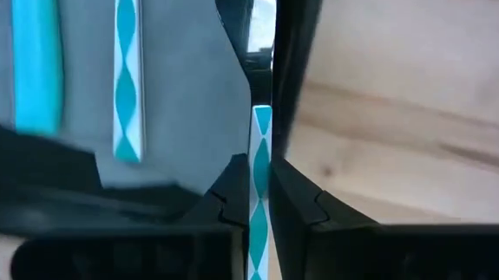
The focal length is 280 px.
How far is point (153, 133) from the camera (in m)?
0.156
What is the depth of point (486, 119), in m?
0.147
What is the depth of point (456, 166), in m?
0.157
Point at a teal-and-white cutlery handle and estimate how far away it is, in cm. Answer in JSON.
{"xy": [129, 141], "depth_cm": 15.1}
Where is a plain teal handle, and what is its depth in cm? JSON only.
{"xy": [36, 42], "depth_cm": 13.5}
